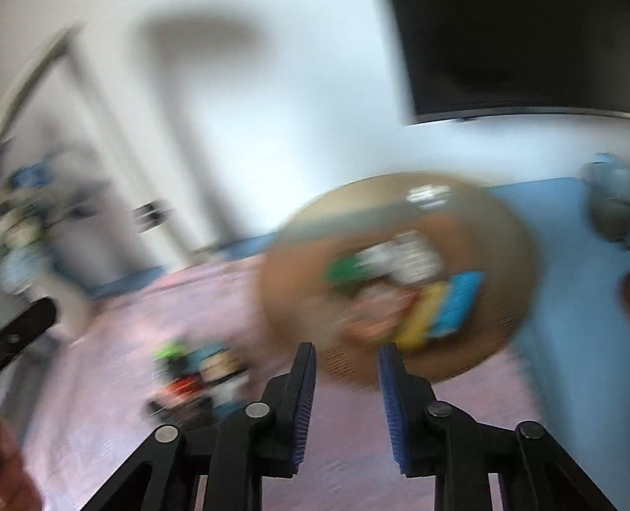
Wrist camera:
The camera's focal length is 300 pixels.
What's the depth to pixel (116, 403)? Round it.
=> In this image, the depth of pixel (116, 403) is roughly 0.32 metres.
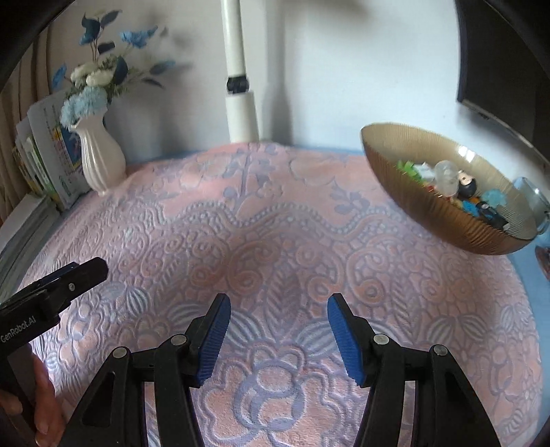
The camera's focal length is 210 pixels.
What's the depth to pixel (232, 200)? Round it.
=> In this image, the depth of pixel (232, 200) is roughly 0.24 metres.
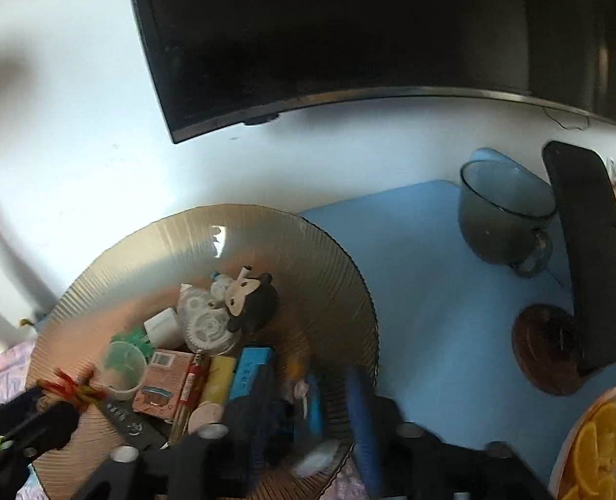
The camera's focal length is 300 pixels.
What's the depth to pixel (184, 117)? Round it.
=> In this image, the depth of pixel (184, 117) is roughly 0.18 metres.
